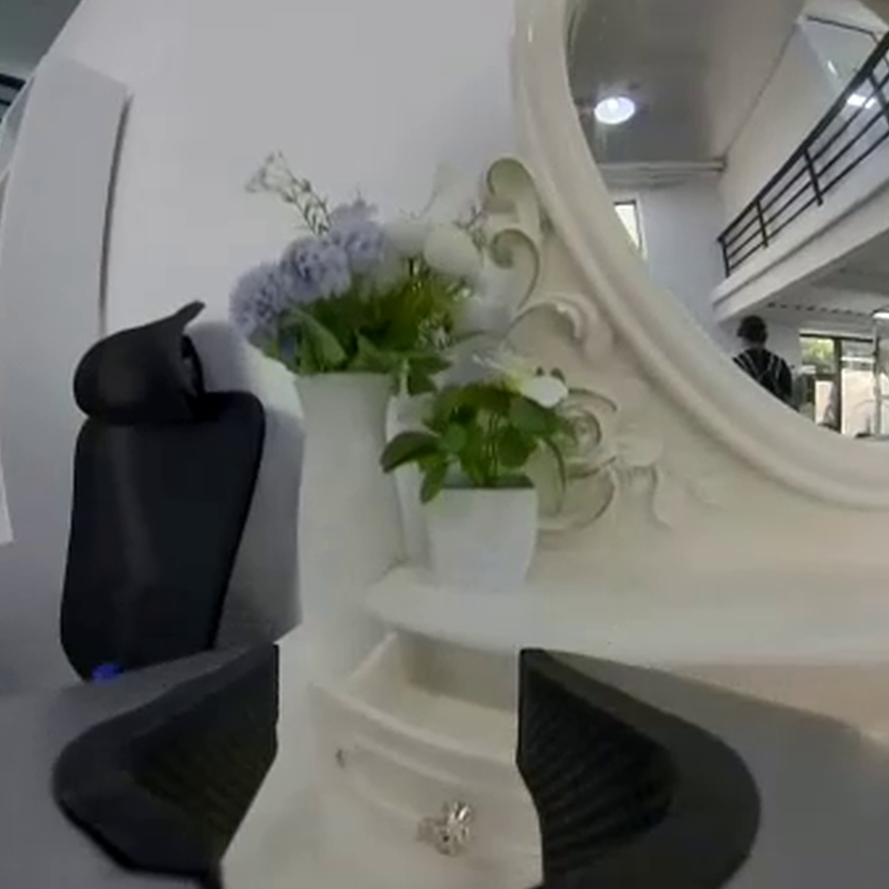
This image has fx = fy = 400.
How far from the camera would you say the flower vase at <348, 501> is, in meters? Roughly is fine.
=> The flower vase at <348, 501> sits about 0.29 meters away.
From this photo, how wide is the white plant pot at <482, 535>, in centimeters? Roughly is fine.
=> 6 centimeters wide.
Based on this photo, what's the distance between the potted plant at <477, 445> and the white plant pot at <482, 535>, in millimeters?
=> About 53 millimeters, straight-line.
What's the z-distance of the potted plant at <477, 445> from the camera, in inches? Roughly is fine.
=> Roughly 9 inches from the viewpoint.
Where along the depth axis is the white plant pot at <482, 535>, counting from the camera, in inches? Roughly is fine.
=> About 9 inches from the camera.
